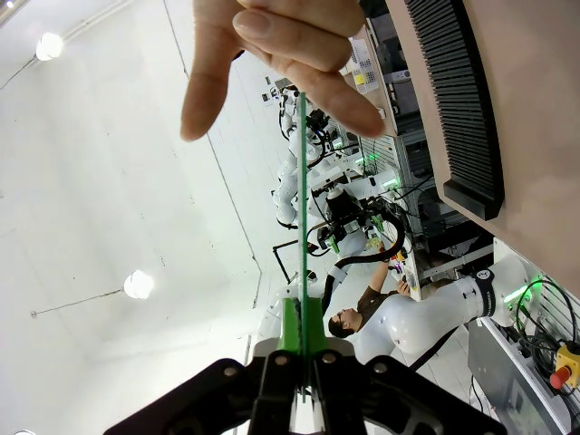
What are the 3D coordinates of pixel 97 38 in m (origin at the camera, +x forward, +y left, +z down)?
(4.111, 3.245, -3.118)

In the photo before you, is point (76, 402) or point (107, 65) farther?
point (107, 65)

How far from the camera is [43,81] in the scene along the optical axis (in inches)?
158.57

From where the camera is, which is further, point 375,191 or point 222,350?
point 222,350

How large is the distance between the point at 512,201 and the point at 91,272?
595.0 centimetres

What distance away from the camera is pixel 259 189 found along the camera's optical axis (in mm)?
5530

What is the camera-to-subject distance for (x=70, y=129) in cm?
441.6

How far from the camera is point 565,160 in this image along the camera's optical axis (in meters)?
0.309

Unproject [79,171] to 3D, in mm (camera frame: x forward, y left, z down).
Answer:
(4667, 3606, -908)

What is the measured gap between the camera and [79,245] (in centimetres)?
478.3

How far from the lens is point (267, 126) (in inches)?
203.37

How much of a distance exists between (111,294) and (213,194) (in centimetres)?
266.4

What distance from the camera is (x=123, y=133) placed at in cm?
468.5

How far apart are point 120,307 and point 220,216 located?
2.581 meters

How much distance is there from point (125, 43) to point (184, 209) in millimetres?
3061

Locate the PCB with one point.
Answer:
(301, 227)

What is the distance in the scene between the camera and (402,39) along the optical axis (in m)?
0.678
